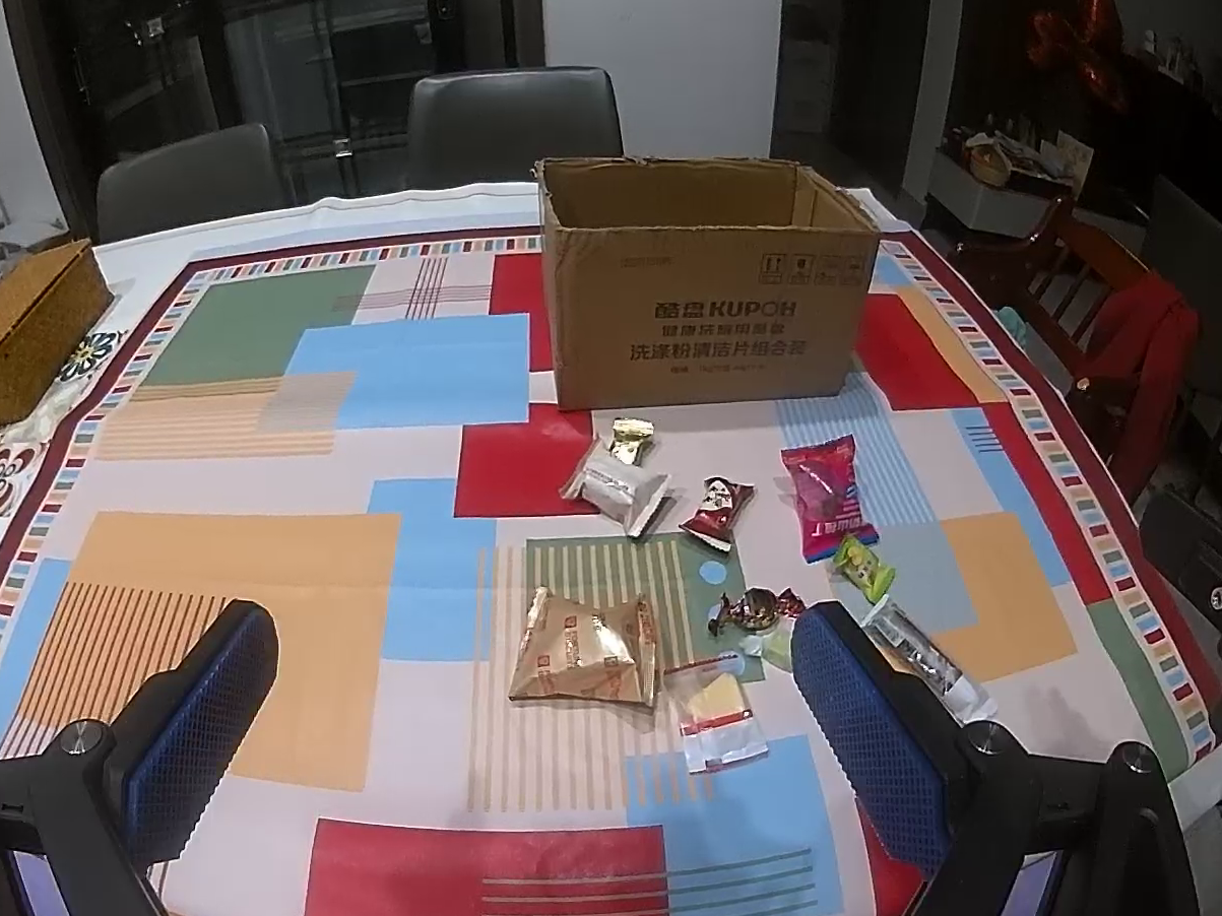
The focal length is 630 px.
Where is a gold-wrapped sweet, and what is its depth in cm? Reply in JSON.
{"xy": [583, 652], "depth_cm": 30.3}
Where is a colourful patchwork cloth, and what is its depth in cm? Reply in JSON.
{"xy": [335, 437], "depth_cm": 47.3}
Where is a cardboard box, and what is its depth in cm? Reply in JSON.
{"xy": [696, 280], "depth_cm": 39.4}
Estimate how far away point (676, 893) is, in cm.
23.1
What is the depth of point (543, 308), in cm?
58.8
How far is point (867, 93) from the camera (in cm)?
268.0
